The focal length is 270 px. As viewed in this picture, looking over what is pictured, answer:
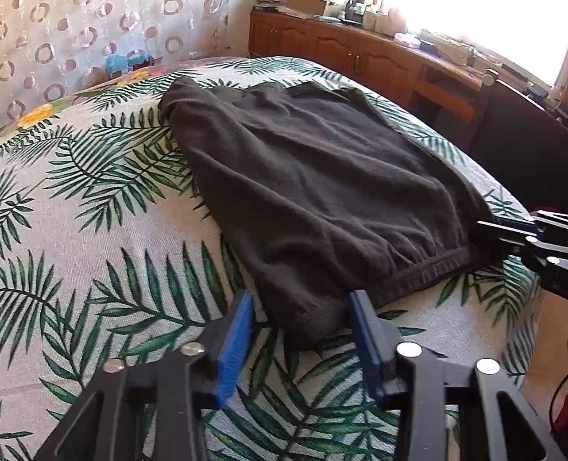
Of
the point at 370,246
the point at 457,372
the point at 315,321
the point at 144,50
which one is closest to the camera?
the point at 457,372

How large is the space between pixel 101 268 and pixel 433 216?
0.202 m

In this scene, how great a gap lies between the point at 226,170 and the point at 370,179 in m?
0.091

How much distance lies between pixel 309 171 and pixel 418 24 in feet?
5.124

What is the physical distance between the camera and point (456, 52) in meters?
0.994

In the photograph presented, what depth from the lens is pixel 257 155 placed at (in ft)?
0.565

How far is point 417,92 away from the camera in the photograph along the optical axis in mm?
1034

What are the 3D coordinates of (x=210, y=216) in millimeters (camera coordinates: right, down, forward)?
(-44, -8, 158)

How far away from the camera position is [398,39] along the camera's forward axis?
1.009 meters

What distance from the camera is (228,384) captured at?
7.3 centimetres

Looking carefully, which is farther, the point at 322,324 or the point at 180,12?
the point at 180,12

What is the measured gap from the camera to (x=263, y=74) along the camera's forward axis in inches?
12.38

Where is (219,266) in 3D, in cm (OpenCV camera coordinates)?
(-3.3, 1.8, 13.7)

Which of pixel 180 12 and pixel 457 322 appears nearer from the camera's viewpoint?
pixel 457 322

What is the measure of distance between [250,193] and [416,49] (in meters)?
1.382

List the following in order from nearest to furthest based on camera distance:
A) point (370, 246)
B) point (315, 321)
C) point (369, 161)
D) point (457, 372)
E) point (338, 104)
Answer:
1. point (457, 372)
2. point (315, 321)
3. point (370, 246)
4. point (369, 161)
5. point (338, 104)

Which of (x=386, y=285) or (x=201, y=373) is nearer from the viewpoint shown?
(x=201, y=373)

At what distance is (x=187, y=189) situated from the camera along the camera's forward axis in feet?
0.559

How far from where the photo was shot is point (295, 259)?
0.437 ft

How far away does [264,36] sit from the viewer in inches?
63.25

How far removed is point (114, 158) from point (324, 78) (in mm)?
286

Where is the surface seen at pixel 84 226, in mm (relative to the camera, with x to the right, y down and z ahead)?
(-129, -3, 142)

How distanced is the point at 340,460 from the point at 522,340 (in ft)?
0.452
